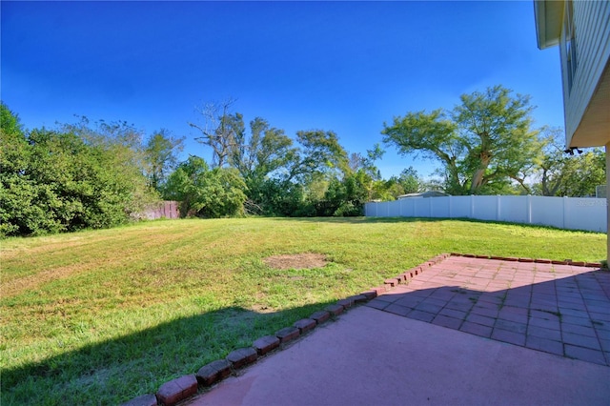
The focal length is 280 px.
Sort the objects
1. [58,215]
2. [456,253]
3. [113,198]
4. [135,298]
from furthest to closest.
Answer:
[113,198] > [58,215] > [456,253] > [135,298]

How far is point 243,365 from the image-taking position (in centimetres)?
180

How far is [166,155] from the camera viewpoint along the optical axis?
23.3 m

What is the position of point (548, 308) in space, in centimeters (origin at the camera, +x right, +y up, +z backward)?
(239, -103, -271)

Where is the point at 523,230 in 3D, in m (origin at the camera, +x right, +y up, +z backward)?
(7.05, -0.87, -8.91)

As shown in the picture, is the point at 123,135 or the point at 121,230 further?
the point at 123,135

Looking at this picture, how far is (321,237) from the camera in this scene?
7617 millimetres

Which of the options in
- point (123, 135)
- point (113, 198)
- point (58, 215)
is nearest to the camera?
point (58, 215)

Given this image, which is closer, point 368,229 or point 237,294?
point 237,294

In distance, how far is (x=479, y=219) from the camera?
38.9 feet

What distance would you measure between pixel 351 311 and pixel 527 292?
2.18 metres

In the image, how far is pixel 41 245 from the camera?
7.00m

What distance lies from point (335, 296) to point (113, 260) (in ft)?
14.4

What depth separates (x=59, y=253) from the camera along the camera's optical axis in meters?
5.90

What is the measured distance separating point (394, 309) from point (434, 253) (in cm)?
319

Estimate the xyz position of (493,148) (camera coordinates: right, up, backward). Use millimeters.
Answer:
(10780, 3139, -15836)

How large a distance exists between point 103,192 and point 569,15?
1351 cm

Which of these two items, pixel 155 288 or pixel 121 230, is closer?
pixel 155 288

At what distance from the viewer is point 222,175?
19547 mm

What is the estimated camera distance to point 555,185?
2133 centimetres

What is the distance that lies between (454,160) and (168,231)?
1763 centimetres

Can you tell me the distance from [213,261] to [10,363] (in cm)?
311

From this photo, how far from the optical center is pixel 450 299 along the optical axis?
2965mm
